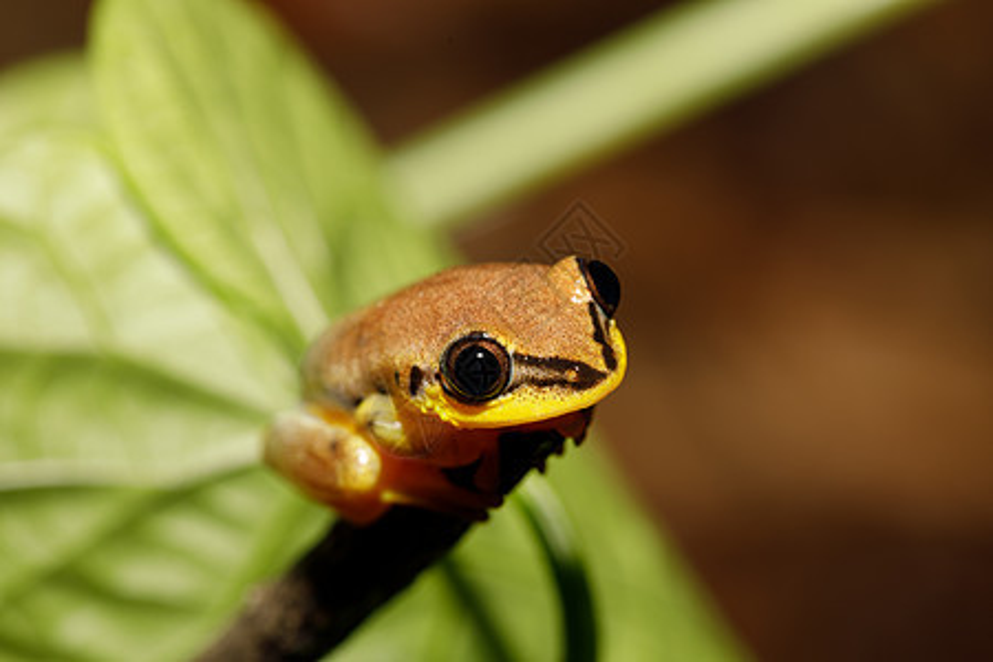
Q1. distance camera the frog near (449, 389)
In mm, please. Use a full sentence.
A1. The frog near (449, 389) is at a depth of 104mm.

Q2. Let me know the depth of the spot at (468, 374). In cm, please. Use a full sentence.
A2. The spot at (468, 374) has a depth from the camera of 10.1cm.

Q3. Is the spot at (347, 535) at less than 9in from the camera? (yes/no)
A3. yes

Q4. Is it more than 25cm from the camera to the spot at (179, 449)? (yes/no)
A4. no

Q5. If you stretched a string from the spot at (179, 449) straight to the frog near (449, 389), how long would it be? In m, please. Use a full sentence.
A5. A string stretched from the spot at (179, 449) to the frog near (449, 389) would measure 0.053m.

